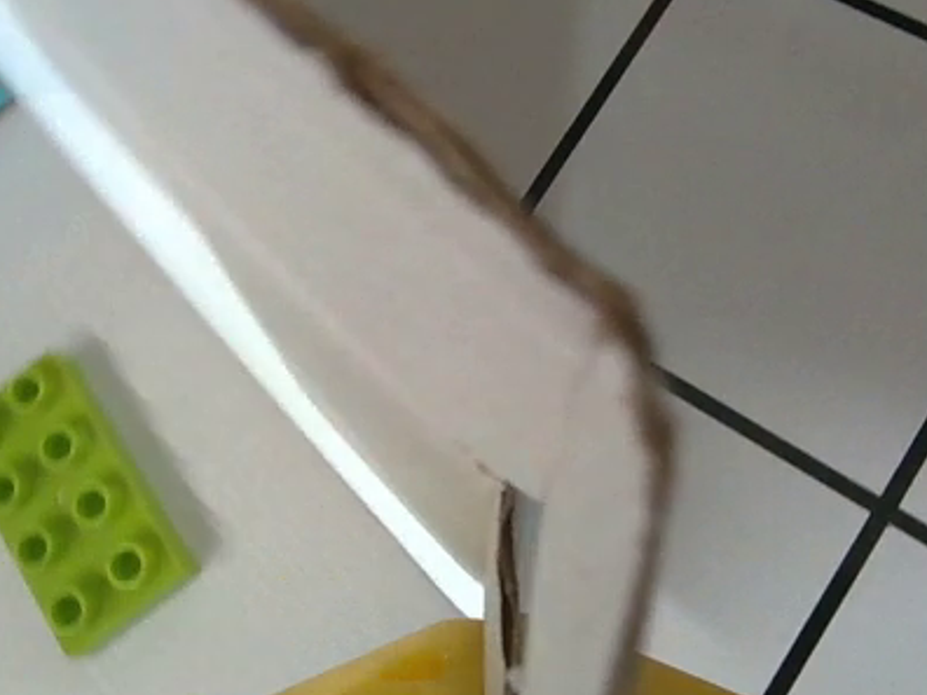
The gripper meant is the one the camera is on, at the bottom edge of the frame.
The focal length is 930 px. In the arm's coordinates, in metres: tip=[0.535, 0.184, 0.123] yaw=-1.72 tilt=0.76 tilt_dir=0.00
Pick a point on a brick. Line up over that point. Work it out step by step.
Brick: at (71, 501)
Where the gripper would land: (560, 634)
Gap right in the image: about -0.109 m
Gap up in the image: about 0.029 m
Image right, in the arm's axes = (cos(yaw), sin(yaw)) = (cos(-1.72), sin(-1.72)) = (-0.149, -0.989)
Image up, in the arm's axes = (-sin(yaw), cos(yaw)) = (0.989, -0.149)
Move = gap right * image right + gap up * image up = -0.109 * (-0.149, -0.989) + 0.029 * (0.989, -0.149) = (0.045, 0.103) m
Target = tip + move = (0.535, 0.184) + (0.045, 0.103) = (0.580, 0.287) m
Distance to move = sqrt(0.045^2 + 0.103^2) = 0.112 m
Lined up already (within 0.02 m)? 0.112 >= 0.02, so no
